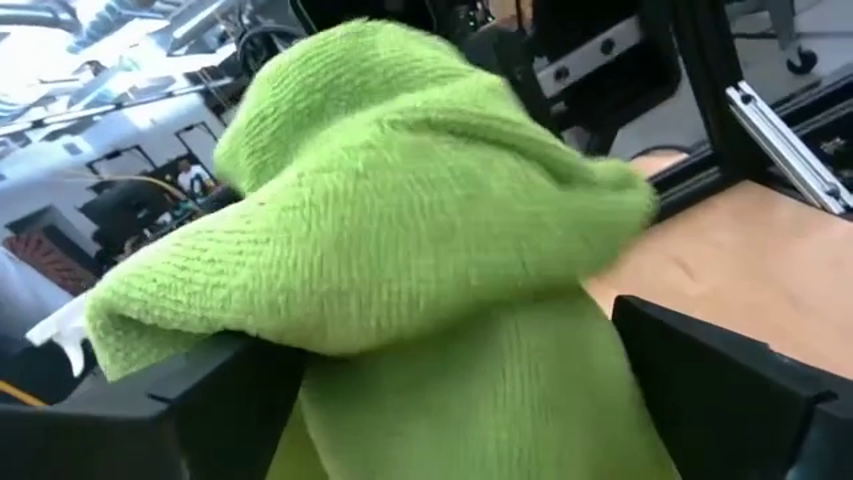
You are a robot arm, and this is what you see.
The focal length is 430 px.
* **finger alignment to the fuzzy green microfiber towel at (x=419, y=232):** Left 1.2 cm, up 3.1 cm.
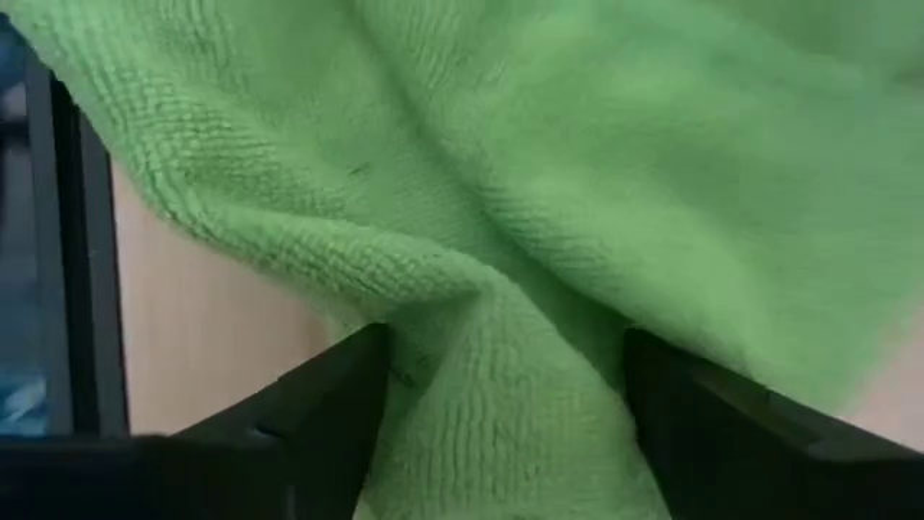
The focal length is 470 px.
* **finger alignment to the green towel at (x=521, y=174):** Right 0.1 cm, up 3.9 cm.
